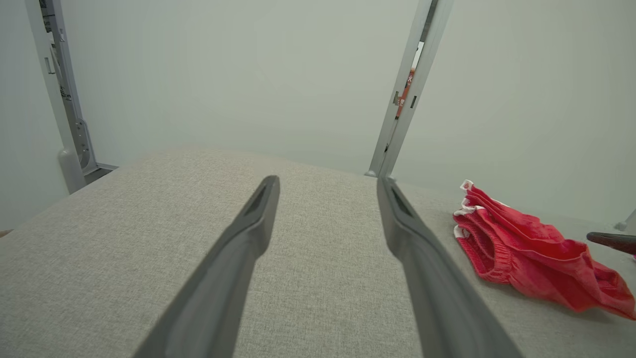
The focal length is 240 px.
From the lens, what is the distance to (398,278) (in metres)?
0.259

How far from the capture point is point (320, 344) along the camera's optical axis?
0.192 metres

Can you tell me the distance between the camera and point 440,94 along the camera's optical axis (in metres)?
0.691

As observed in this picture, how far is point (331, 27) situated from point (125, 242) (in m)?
0.646

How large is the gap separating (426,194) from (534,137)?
555 millimetres

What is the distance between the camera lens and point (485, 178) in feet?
2.617

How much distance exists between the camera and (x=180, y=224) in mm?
280

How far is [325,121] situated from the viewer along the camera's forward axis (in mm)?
752

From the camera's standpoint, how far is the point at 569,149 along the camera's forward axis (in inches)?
29.03

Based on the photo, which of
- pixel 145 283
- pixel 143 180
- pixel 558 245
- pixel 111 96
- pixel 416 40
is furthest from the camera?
pixel 111 96

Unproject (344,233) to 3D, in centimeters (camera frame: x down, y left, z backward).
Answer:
(8.0, -3.3, -30.7)

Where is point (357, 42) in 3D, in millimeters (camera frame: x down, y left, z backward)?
(-346, -105, -649)

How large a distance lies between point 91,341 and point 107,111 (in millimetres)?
879

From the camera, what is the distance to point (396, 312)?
0.226 meters

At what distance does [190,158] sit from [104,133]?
660mm

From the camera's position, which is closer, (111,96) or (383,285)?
(383,285)

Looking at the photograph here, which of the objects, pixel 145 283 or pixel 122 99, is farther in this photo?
pixel 122 99

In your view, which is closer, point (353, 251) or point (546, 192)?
point (353, 251)

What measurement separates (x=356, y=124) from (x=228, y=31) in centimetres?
44.7

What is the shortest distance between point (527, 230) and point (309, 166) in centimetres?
33.8

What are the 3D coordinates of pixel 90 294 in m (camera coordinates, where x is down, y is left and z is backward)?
(0.107, 0.196, -0.196)

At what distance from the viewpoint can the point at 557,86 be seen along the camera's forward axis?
658 millimetres

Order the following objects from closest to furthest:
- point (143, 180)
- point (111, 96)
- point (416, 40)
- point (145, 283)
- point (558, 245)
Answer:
point (145, 283) → point (558, 245) → point (143, 180) → point (416, 40) → point (111, 96)
